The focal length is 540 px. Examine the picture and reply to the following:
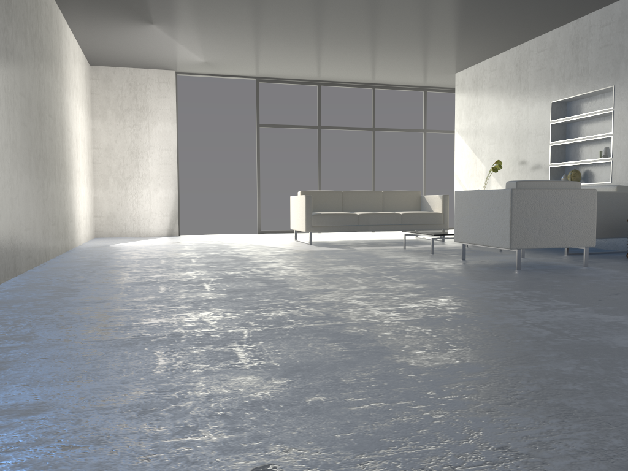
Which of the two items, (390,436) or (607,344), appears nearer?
(390,436)

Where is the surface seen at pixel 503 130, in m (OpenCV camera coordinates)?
(2.55, -1.42, 7.32)

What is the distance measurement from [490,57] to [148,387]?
288 inches

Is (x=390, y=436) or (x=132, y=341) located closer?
(x=390, y=436)

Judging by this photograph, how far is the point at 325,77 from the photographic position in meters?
8.70

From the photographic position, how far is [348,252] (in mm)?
5467

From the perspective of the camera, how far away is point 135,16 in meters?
5.83

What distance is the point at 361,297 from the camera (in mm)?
2873

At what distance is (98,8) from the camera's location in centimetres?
559

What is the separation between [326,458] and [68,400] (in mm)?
726

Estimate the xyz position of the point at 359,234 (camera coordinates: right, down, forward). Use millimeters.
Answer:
(715, -14, 8509)

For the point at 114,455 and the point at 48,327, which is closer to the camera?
the point at 114,455

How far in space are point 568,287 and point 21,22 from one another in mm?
4207

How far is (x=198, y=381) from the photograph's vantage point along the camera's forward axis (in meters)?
1.53

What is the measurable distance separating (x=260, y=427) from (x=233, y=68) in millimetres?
7542

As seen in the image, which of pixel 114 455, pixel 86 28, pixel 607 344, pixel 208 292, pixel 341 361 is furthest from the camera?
pixel 86 28

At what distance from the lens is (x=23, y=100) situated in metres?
4.06

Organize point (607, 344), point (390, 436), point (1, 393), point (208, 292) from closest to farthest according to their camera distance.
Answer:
point (390, 436) → point (1, 393) → point (607, 344) → point (208, 292)

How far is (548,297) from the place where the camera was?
2.84 meters

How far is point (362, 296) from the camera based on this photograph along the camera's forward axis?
9.49ft

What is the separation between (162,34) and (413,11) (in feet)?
9.63

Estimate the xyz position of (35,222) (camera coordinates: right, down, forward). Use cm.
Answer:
(-222, -10, 434)

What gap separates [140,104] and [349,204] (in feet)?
11.6
